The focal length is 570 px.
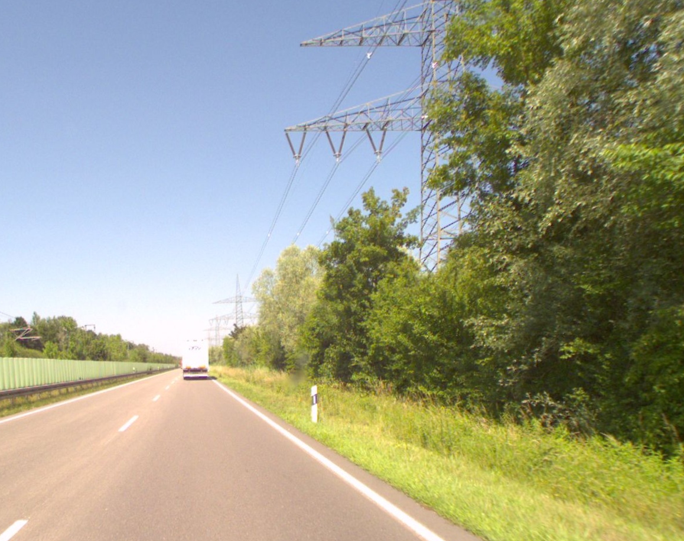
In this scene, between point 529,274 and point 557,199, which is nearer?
point 557,199

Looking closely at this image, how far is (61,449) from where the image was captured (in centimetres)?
942

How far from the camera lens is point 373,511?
5.95 metres

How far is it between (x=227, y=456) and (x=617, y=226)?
7.27 meters

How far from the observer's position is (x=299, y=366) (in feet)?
136

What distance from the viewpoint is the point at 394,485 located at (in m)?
7.20

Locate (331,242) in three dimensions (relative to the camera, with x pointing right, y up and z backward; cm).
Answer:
(-70, 113, -2610)

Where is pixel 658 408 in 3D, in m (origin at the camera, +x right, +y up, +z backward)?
(4.74, -2.23, -10.43)

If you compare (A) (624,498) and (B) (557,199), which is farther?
(B) (557,199)

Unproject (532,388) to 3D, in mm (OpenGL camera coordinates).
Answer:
(4127, -2732, -14505)

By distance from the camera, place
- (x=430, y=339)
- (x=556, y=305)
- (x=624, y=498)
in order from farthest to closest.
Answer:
(x=430, y=339) → (x=556, y=305) → (x=624, y=498)

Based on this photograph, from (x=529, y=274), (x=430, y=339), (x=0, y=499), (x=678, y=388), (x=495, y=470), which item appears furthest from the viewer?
(x=430, y=339)

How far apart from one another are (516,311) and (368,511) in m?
9.29

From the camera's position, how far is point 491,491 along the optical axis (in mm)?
6509

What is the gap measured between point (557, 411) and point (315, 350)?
21487 mm

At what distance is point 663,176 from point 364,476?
533cm

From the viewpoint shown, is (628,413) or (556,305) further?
(556,305)

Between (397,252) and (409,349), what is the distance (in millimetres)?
12284

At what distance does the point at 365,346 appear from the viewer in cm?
2649

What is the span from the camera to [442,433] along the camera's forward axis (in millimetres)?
10684

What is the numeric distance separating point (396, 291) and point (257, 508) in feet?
60.9

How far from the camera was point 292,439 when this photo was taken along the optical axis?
11.4 m

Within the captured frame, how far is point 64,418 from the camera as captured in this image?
15379 mm
